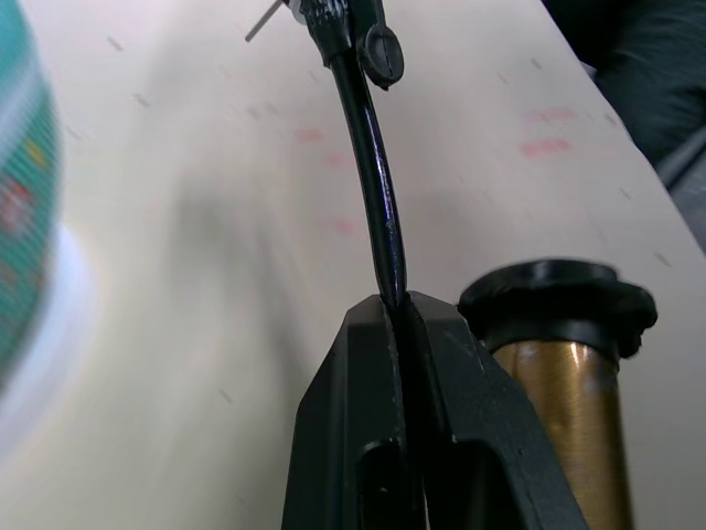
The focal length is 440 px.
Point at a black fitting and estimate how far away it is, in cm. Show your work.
Position in the image: (547, 298)
Opposite edges: (460, 301), (656, 313)
Apparent span = √((656 - 460)² + (313 - 301)²) = 196 px
Actual span ≈ 4.5 cm
Depth = focal length · actual span / apparent span = 440 · 4.5 / 196 = 10.1 cm
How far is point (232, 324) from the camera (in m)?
0.14
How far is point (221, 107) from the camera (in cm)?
19.5
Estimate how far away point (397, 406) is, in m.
0.06
